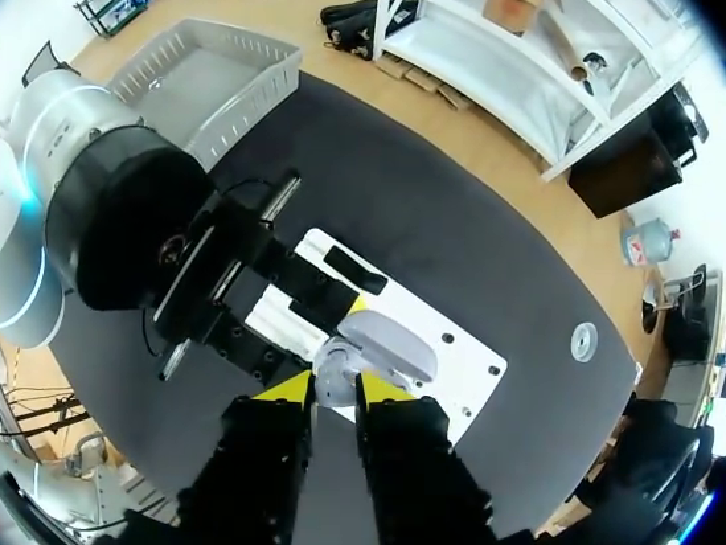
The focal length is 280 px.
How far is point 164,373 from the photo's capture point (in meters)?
0.119

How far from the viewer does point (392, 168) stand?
34.0 cm

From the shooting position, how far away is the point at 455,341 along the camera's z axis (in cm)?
30.9

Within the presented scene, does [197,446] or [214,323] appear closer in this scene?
[214,323]

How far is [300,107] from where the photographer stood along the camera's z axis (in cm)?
34.3

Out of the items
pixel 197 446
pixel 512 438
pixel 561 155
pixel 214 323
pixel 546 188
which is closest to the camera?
pixel 214 323

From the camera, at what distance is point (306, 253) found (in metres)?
0.307

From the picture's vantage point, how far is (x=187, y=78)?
0.343 m

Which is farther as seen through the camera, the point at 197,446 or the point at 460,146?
the point at 460,146

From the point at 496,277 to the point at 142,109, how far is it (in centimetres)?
65.2

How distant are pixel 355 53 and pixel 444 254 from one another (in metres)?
1.540

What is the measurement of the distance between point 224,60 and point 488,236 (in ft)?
1.760

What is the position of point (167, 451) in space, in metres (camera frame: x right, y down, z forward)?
(-0.266, 0.251, 0.256)

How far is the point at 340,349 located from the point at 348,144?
29.8 cm

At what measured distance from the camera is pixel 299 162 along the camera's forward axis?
33.0 centimetres

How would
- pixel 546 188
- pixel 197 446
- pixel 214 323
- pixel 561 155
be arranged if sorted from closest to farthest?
pixel 214 323 → pixel 197 446 → pixel 561 155 → pixel 546 188

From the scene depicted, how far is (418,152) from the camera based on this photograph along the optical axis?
0.348 metres

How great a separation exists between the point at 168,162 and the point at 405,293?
273 mm

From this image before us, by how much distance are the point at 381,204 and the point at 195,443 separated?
0.394m

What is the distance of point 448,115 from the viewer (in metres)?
1.237

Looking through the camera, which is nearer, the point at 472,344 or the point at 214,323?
the point at 214,323

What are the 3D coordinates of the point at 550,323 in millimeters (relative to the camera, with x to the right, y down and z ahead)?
(271, 72, 332)

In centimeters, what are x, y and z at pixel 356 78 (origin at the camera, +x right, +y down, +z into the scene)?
(-1.8, -103.4, 123.4)
